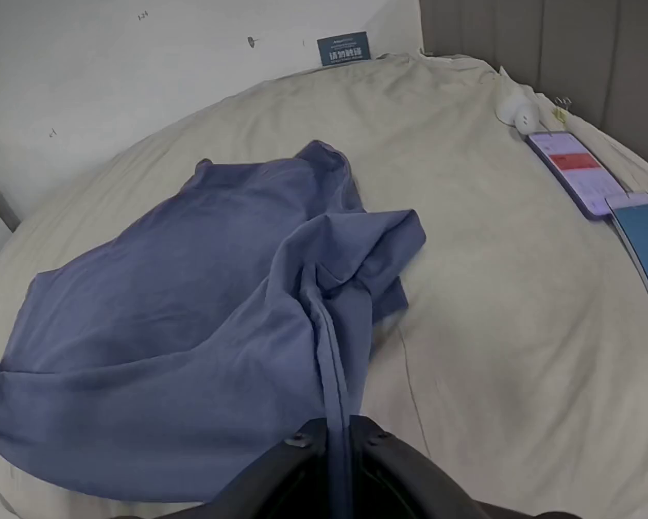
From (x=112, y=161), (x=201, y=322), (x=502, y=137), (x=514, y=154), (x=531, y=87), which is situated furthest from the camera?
(x=112, y=161)

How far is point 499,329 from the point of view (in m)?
0.166

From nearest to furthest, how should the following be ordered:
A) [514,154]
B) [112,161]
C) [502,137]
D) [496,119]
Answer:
1. [514,154]
2. [502,137]
3. [496,119]
4. [112,161]

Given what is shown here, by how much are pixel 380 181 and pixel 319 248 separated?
0.140 m

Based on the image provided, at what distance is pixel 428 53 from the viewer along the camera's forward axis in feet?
2.329

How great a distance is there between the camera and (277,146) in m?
0.421

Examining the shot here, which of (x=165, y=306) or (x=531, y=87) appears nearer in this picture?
(x=165, y=306)

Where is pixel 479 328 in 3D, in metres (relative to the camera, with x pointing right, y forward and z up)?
(0.102, 0.170, -0.044)

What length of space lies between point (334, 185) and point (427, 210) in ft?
0.308

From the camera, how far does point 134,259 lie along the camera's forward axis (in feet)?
0.974

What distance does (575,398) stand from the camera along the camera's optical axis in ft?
0.391

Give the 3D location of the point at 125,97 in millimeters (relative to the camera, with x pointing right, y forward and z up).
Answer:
(-780, 879, 655)

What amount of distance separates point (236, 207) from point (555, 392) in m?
0.319

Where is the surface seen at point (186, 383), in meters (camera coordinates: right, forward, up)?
(-0.096, 0.175, -0.082)

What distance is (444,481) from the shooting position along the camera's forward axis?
54 millimetres

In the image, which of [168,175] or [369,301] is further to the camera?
[168,175]

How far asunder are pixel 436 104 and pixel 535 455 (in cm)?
47.0

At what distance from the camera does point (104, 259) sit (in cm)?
32.3

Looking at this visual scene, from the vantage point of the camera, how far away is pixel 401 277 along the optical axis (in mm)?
213

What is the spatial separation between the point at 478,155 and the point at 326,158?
0.173 meters

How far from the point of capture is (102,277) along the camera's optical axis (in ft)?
0.972

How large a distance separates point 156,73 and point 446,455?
1.291m
